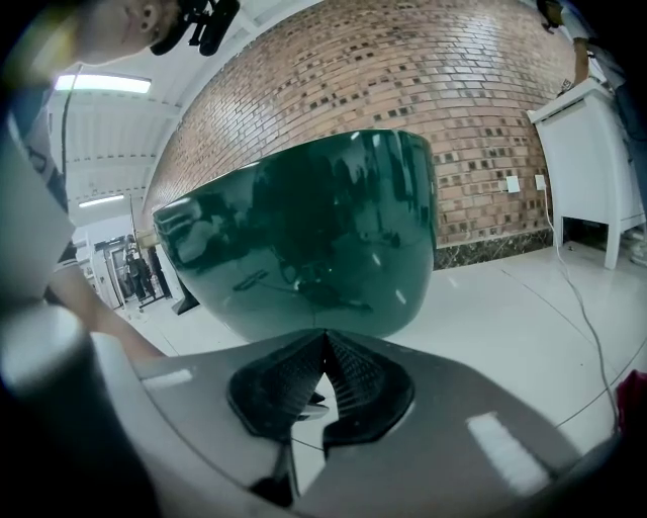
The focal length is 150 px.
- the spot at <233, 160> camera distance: 40 in
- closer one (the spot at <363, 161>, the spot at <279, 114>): the spot at <363, 161>
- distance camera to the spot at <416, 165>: 10 in
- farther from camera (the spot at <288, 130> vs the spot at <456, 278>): the spot at <288, 130>
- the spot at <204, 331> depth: 27 in
